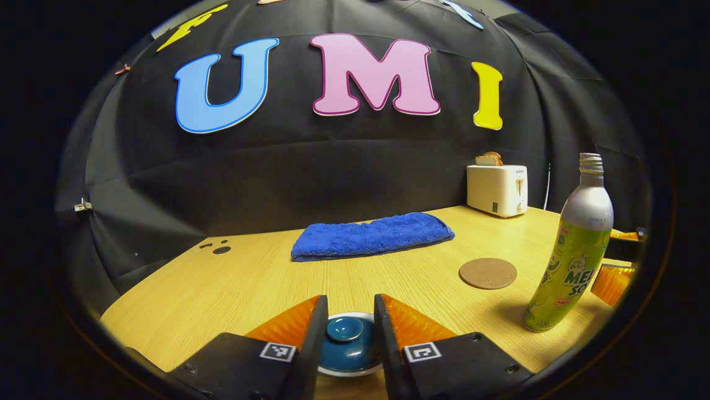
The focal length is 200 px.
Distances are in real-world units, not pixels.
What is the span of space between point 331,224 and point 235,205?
29.1 centimetres

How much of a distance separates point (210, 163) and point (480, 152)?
857 mm

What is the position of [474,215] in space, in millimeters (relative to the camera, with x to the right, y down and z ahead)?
(373, 52, 540)

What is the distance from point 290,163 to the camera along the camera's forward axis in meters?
0.492

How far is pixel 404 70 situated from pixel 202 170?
66.4 cm

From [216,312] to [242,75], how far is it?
0.604 metres

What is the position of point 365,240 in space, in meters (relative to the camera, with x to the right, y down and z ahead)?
(0.023, 0.095, 0.403)

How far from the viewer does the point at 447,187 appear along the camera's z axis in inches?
23.81

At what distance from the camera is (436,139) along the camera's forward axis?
21.39 inches

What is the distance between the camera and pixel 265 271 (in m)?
0.337

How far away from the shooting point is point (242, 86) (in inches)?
15.02

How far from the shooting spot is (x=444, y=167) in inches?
22.80

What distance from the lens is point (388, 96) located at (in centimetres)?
47.5

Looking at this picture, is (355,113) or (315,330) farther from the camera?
(355,113)

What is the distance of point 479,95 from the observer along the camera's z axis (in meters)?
0.515

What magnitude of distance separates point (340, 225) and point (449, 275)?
13.13 inches

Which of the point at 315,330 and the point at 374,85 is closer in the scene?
the point at 315,330

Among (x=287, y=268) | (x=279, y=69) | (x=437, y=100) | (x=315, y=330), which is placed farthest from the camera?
(x=437, y=100)

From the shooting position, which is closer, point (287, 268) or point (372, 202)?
point (287, 268)

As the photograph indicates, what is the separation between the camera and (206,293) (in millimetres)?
232

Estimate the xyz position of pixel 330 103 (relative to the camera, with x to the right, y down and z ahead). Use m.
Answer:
(-0.061, -0.285, 0.455)

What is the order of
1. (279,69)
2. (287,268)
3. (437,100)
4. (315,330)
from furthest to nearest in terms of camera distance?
(437,100)
(279,69)
(287,268)
(315,330)

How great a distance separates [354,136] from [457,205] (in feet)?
1.454
